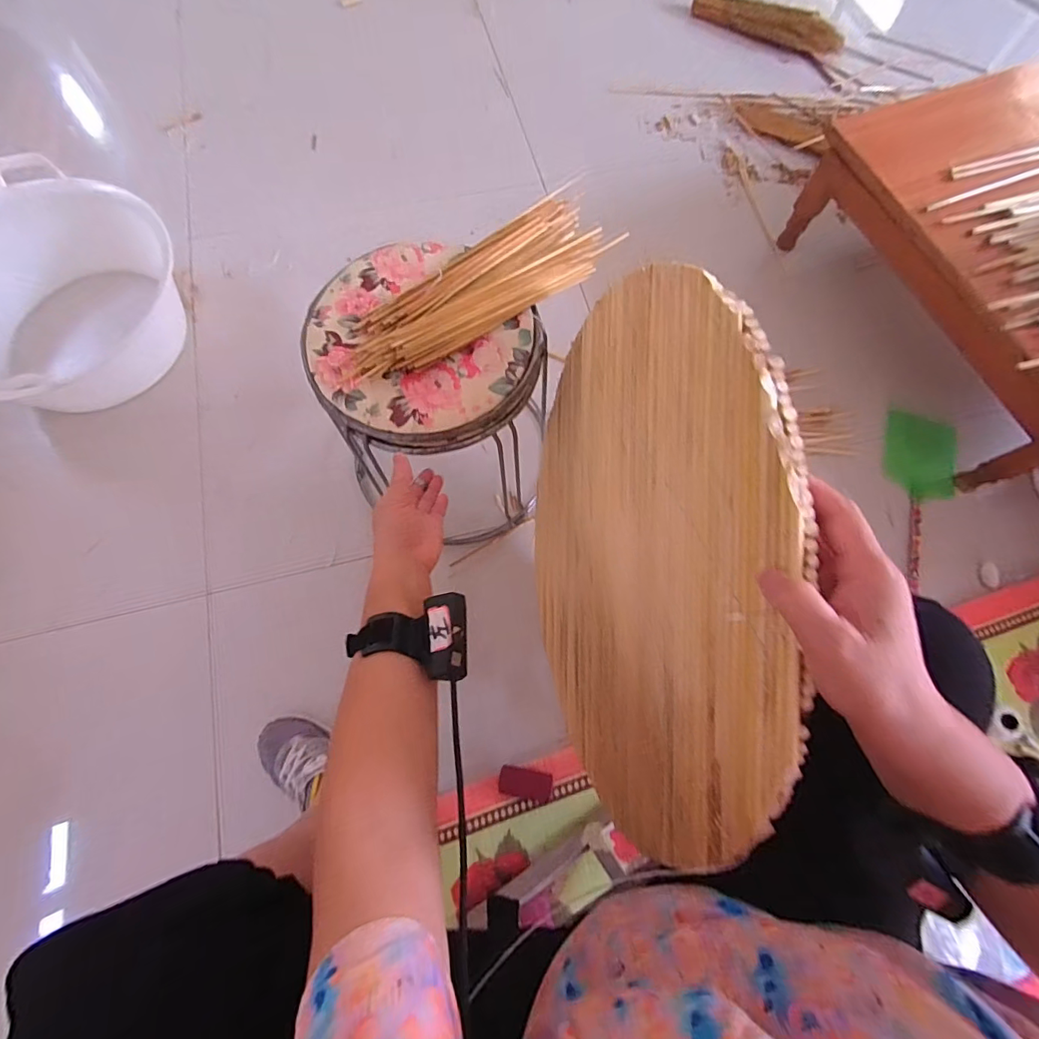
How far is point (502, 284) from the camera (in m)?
0.561
